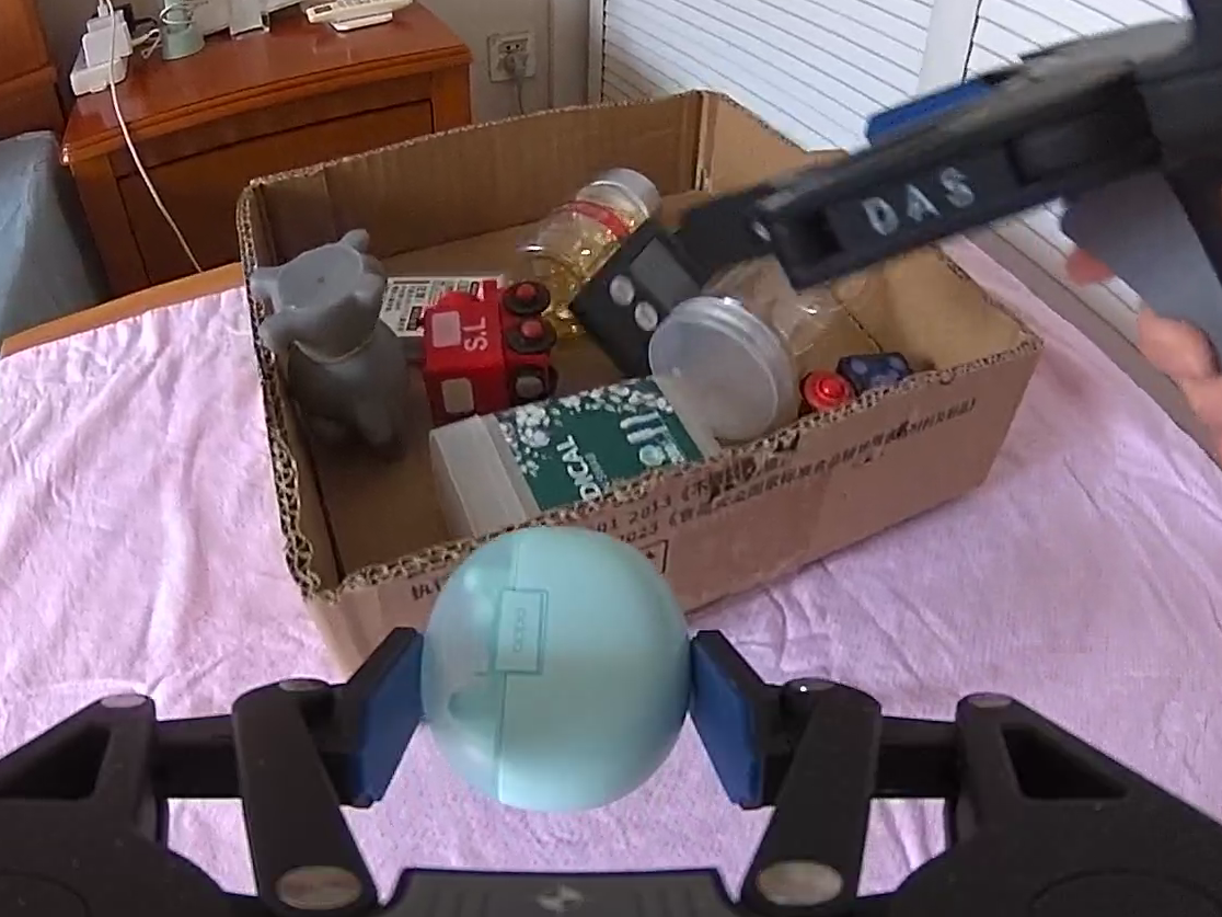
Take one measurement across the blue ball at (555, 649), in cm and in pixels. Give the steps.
Physical size ≈ 5.2 cm
Edges: (555, 526), (555, 812)
Apparent size = 812 − 526 = 286 px
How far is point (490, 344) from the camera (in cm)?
29.3
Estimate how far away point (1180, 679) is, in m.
0.237
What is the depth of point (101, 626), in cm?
26.4
